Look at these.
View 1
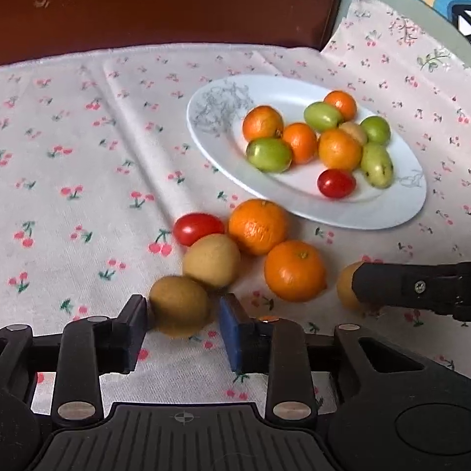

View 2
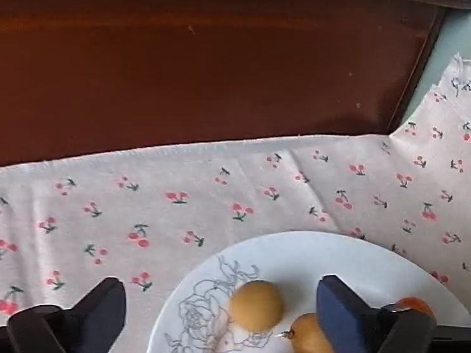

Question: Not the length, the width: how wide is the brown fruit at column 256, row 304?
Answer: 2.9cm

